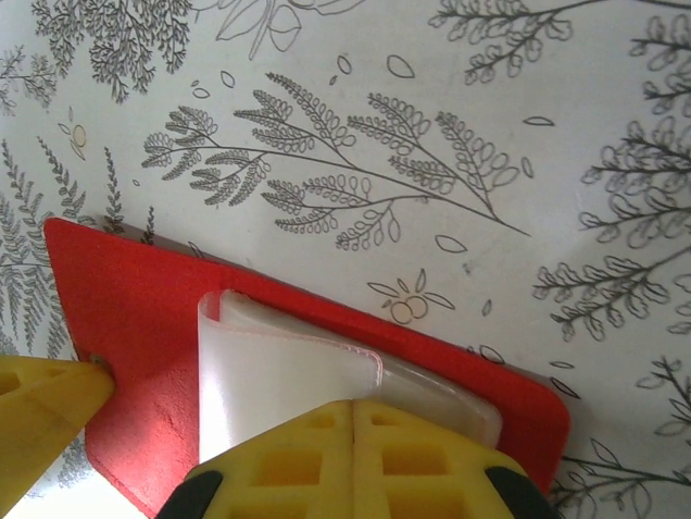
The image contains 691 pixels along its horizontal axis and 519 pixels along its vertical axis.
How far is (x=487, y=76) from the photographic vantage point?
77 millimetres

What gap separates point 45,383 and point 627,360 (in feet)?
0.534

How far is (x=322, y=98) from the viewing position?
0.313 feet

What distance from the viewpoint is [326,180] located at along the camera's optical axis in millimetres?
98

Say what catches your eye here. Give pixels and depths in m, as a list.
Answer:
- top sleeve (279, 369): 0.103 m

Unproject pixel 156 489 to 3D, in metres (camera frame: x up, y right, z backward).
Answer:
(-0.084, -0.069, -0.155)

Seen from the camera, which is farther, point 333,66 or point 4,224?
point 4,224

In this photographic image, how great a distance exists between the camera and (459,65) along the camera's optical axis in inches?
3.13

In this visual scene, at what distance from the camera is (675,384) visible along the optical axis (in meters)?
0.070

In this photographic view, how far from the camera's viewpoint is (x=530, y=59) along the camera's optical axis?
7.3 centimetres

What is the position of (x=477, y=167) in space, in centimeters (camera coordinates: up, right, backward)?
(1.8, 2.5, -8.1)

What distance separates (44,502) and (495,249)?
253 mm

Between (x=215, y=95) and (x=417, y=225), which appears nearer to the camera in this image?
(x=417, y=225)

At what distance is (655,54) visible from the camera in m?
0.065

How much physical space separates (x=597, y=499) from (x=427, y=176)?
2.73 inches

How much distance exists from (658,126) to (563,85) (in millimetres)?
16

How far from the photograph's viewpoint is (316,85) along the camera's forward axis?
96 mm
